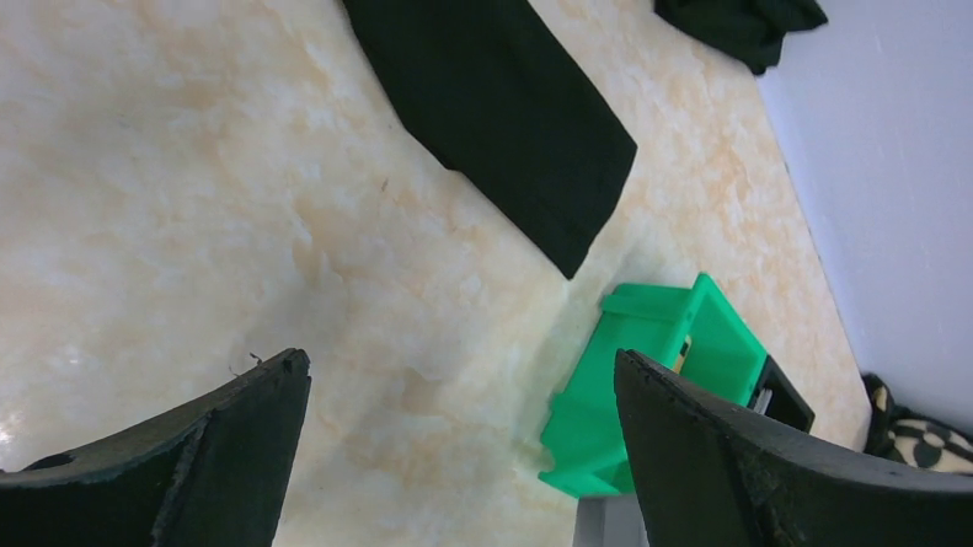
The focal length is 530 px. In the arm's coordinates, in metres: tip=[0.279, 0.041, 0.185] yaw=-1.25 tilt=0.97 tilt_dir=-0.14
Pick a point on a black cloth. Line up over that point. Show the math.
Black cloth: pixel (500, 105)
Going straight down, the gripper lands at: (289, 320)
Error right in the image ~ 0.131 m
Error up in the image ~ 0.137 m
Image right, in the arm's axes = (cos(yaw), sin(yaw)) = (cos(-1.25), sin(-1.25)) = (0.315, -0.949)
Image up, in the arm's axes = (-sin(yaw), cos(yaw)) = (0.949, 0.315)
Move = error right * image right + error up * image up = 0.131 * (0.315, -0.949) + 0.137 * (0.949, 0.315) = (0.171, -0.081) m
Goal = tip + move = (0.279, 0.041) + (0.171, -0.081) = (0.450, -0.040) m
Distance to move = sqrt(0.171**2 + (-0.081)**2) = 0.189 m
Lined up before the move (within 0.02 m)? 0.189 >= 0.02, so no
